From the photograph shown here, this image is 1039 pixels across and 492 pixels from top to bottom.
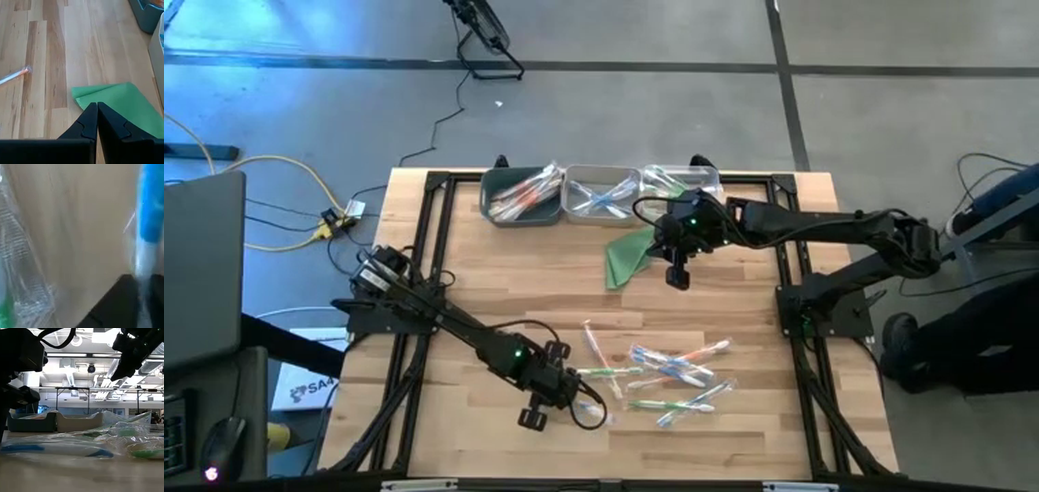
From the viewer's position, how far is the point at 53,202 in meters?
0.097

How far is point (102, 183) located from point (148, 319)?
0.148 ft

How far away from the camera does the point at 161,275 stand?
0.328ft

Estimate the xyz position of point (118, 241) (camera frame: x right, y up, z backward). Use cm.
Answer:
(1.2, 0.2, -9.8)

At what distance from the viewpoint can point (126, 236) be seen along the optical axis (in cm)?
9.8

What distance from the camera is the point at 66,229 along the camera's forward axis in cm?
9.7

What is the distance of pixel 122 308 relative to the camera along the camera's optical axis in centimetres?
7.9

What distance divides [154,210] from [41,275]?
0.134ft

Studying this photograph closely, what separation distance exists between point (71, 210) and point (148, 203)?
0.024 meters

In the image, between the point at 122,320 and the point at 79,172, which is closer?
the point at 122,320

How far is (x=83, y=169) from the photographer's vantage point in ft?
0.315

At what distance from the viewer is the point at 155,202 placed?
0.098 meters

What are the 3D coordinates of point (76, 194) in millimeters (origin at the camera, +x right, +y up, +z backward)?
(-2, 16, -97)

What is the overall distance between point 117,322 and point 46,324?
0.035 m

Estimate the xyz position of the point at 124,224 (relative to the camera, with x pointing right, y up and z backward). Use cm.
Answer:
(1.3, 0.7, -9.7)

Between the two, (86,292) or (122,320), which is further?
(86,292)

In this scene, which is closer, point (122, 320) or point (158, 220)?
point (122, 320)

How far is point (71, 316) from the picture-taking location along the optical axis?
3.91 inches

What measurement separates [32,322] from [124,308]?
0.034 meters

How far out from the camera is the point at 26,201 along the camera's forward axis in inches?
3.81
